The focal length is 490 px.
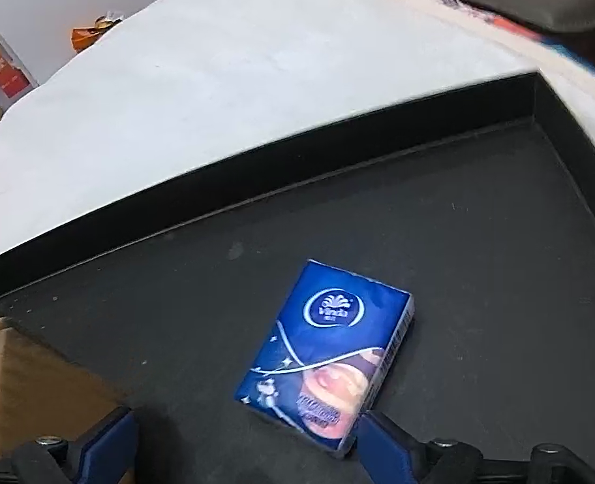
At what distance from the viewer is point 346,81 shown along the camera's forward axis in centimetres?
29.6

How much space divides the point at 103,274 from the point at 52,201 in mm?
119

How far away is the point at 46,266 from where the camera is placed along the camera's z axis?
265mm

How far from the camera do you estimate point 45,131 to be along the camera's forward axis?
0.410m

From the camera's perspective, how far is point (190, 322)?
0.222m

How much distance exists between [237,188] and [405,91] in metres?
0.116

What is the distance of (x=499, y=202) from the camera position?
209mm

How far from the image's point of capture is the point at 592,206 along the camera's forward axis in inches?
7.48

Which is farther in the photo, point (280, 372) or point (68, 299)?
point (68, 299)

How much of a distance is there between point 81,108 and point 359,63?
25.7cm

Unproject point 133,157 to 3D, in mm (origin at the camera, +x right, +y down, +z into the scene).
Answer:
(-114, -62, 328)

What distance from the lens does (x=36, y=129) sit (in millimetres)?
422

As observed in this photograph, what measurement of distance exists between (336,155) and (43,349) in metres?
0.159

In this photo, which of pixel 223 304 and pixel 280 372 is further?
pixel 223 304

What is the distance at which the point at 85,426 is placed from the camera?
15.0 cm

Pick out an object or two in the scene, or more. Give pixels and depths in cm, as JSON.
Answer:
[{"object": "tissue pack", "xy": [323, 353], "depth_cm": 17.3}, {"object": "black tray", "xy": [558, 234], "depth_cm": 19.2}]

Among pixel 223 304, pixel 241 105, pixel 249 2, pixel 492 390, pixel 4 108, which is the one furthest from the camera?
pixel 4 108

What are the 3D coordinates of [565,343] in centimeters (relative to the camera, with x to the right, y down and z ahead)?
(10.6, 3.6, 16.7)
